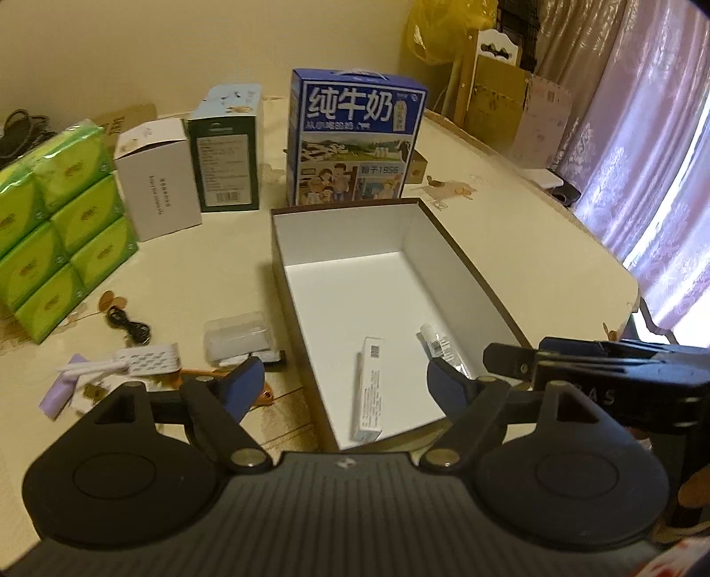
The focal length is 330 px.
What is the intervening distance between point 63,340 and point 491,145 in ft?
4.60

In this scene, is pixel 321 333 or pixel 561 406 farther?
pixel 321 333

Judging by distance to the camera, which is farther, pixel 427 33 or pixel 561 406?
pixel 427 33

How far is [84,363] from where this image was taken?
0.32 metres

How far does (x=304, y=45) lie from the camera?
1.04 m

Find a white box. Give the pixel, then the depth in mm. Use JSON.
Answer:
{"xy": [158, 178], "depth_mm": 481}

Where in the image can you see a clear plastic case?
(238, 335)

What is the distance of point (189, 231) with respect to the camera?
1.889 feet

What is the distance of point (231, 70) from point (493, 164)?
39.41 inches

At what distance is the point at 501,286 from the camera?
0.58m

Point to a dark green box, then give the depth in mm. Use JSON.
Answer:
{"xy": [229, 167], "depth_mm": 564}

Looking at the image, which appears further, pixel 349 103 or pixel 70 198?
pixel 349 103

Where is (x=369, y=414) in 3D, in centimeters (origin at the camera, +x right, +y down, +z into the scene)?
(2.7, 14.9, 35.1)

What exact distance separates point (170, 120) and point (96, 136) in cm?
18.7

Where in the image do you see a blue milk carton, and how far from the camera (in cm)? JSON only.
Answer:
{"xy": [355, 142], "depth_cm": 54.2}

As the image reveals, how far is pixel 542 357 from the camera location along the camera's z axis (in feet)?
0.48

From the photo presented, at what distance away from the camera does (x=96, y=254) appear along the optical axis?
0.43 metres

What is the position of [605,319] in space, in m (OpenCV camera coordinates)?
(0.574, 0.084, 0.562)

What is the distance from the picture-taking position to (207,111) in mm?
515

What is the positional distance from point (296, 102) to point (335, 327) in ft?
1.19

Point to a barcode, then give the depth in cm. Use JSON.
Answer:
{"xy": [375, 351], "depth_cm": 40.4}

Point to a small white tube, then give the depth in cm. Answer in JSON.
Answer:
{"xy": [439, 349], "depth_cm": 43.9}

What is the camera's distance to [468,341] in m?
0.45
